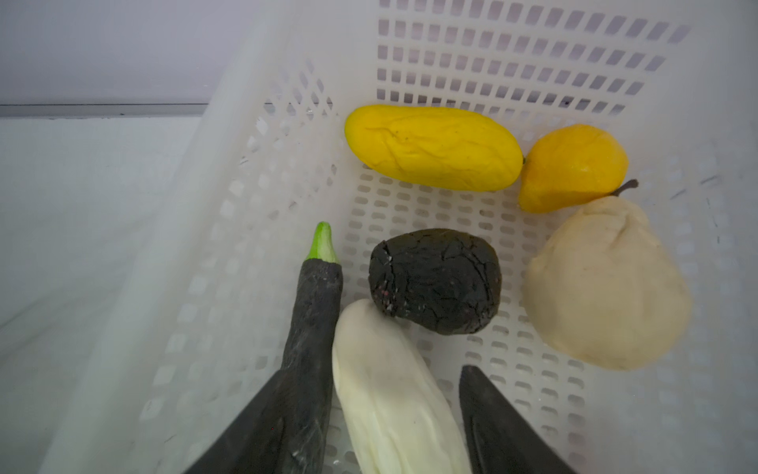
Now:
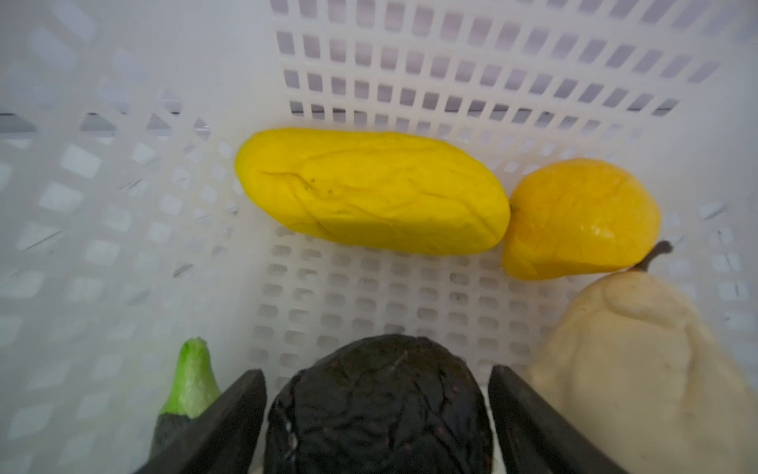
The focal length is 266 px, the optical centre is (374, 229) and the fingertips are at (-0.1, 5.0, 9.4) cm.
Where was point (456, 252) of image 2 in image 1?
[485, 186]
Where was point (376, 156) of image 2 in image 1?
[435, 118]
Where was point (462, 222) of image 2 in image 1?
[489, 160]
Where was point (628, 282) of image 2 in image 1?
[600, 200]
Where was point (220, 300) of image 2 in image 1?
[328, 213]
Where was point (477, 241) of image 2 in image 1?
[499, 177]
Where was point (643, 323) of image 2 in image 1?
[603, 215]
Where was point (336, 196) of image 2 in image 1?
[410, 142]
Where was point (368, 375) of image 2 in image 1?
[427, 236]
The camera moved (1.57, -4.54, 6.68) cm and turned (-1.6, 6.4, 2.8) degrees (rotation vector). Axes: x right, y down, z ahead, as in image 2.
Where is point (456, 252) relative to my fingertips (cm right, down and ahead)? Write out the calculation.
In image 1: (485, 186)
Lens distortion: small
Without the rotation = (485, 186) rotated by (1.6, -6.4, -2.8) degrees = (450, 176)
Shift in y = 176 - 252 = -76 px
Pixels from centre = 176 - 229 = -53 px
Depth = (focal length × move down - pixels from centre × move ahead) / shift = (266 × (-4.54) - (-53) × 6.68) / (-76) = (-1207.64 - (-354.04)) / (-76) = -853.6 / (-76) = 11.2 cm
Right of the camera = (x - centre x) × depth / focal length = (456 - 374) × 11.2 / 266 = 3.5 cm
Down from the camera = (y - centre y) × depth / focal length = (252 - 229) × 11.2 / 266 = 1.0 cm
Offset = (right, down, depth) - fingertips = (3.5, 1.0, 11.2) - (-0.1, 5.0, 9.4) = (3.6, -4.0, 1.8) cm
Between the fingers? no
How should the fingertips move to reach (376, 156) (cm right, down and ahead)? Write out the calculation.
In image 1: (435, 118)
Lens distortion: small, but non-square pixels can throw off triangulation
Depth ≈ 10.4 cm
Right of the camera ≈ 0.1 cm
Down from the camera ≈ -2.7 cm
Offset = (right, down, depth) - fingertips = (0.1, -2.7, 10.4) - (-0.1, 5.0, 9.4) = (0.2, -7.7, 1.0) cm
Between the fingers? no
